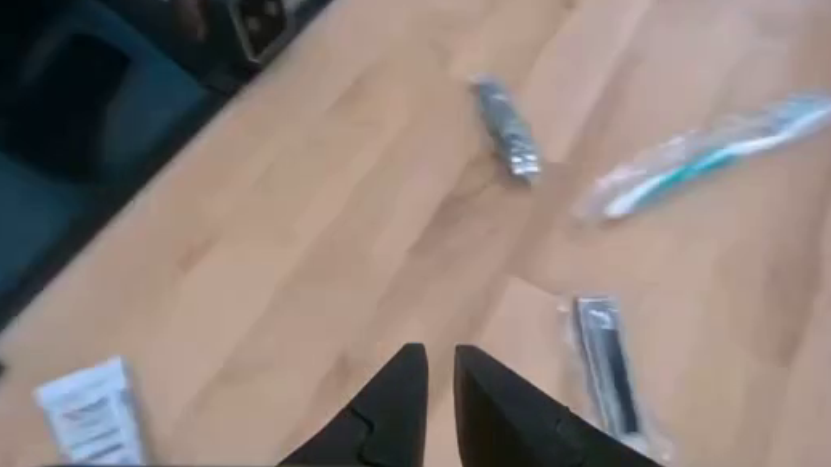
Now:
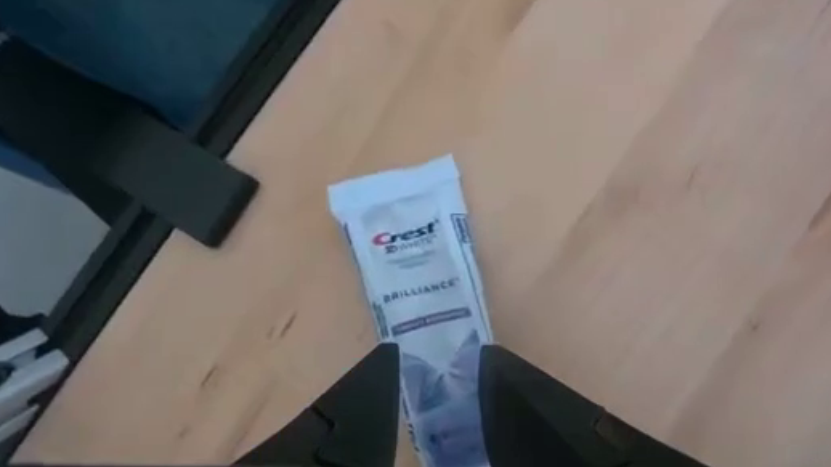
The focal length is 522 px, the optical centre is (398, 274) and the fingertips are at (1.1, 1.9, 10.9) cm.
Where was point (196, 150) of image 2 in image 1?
out of view
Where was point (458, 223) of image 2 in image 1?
[121, 395]
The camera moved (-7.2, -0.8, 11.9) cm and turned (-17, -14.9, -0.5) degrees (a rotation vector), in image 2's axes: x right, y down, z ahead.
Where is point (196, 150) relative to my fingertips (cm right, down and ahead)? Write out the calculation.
Match in image 1: out of view, so can't triangulate
Depth ≈ 15.9 cm
Right of the camera = (x − centre x) × depth ÷ focal length = (196 − 398) × 15.9 ÷ 522 = -6.2 cm
Down from the camera = (y − centre y) × depth ÷ focal length = (150 − 274) × 15.9 ÷ 522 = -3.8 cm
From the fingertips = (right, down, depth) − fingertips = (-6.2, -3.8, 15.9) − (1.1, 1.9, 10.9) = (-7.3, -5.7, 5.0) cm
Is that point where the fingertips would close? no
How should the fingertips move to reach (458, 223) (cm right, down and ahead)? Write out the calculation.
Match in image 1: (121, 395)
Lens distortion: small
Without the rotation = (121, 395) rotated by (17, 14.9, 0.5) degrees = (281, 232)
Parallax in x = 281 − 458 = -177 px
Pixels from centre = 281 − 398 = -117 px
Depth = (focal length × move right − pixels from centre × move ahead) ÷ parallax = (522 × (-7.2) − (-117) × 11.9) ÷ (-177) = (-3758.4 − (-1392.3)) ÷ (-177) = -2366.1 ÷ (-177) = 13.4 cm
Right of the camera = (x − centre x) × depth ÷ focal length = (458 − 398) × 13.4 ÷ 522 = 1.5 cm
Down from the camera = (y − centre y) × depth ÷ focal length = (223 − 274) × 13.4 ÷ 522 = -1.3 cm
From the fingertips = (right, down, depth) − fingertips = (1.5, -1.3, 13.4) − (1.1, 1.9, 10.9) = (0.4, -3.2, 2.5) cm
Is that point where the fingertips would close? no
